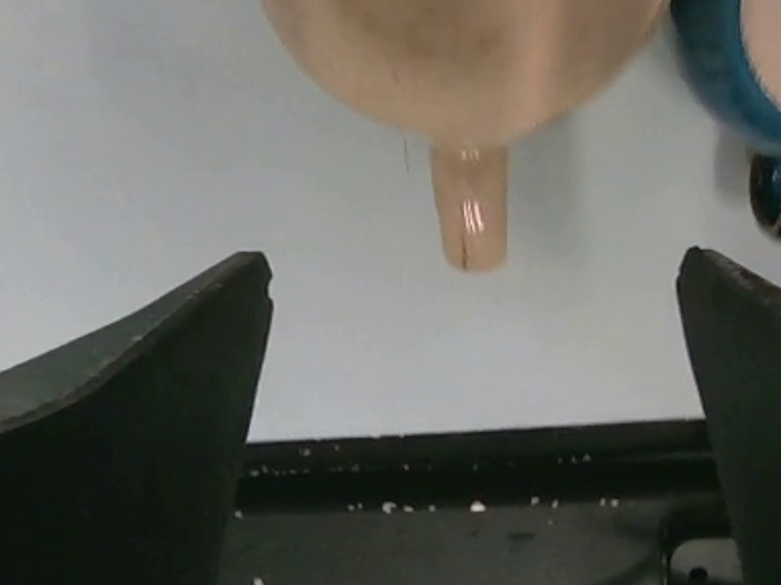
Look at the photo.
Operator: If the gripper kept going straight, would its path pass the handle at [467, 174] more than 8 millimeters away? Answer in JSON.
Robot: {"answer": true}
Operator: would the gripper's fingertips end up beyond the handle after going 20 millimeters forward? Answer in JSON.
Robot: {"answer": false}
